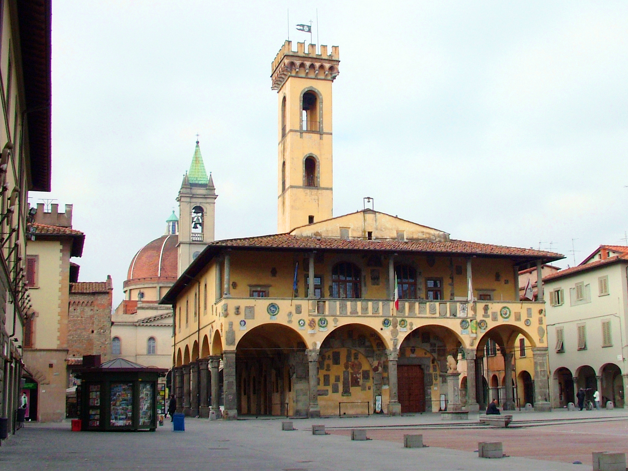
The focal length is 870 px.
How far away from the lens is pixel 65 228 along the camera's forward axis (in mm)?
39341

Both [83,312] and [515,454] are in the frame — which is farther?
[83,312]

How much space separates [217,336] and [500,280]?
1354 centimetres

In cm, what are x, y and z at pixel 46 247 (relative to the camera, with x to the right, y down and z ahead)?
(-1187, 55, 3840)

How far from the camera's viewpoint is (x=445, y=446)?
1821 cm

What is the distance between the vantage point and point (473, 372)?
38.4 meters

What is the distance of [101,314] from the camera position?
57.3 metres

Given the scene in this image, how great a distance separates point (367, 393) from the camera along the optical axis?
128 feet

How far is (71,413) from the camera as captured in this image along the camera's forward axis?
4749cm

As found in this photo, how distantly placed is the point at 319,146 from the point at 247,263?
999cm

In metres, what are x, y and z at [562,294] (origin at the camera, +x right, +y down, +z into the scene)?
(14.23, 3.39, 49.73)

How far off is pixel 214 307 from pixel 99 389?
484 inches

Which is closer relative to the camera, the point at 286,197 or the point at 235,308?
the point at 235,308

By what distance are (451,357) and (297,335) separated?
8075 millimetres

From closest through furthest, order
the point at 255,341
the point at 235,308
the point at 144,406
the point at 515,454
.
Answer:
the point at 515,454 < the point at 144,406 < the point at 235,308 < the point at 255,341

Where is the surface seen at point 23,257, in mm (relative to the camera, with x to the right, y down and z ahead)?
(-9640, 728, 28737)

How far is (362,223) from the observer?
40.2 m

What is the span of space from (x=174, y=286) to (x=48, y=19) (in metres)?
34.6

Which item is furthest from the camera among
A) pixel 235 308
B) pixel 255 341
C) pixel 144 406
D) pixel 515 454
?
pixel 255 341

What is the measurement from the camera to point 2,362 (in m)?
18.2

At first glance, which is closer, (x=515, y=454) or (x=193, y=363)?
(x=515, y=454)

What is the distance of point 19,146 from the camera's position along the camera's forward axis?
65.2 ft

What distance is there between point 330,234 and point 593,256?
55.5ft
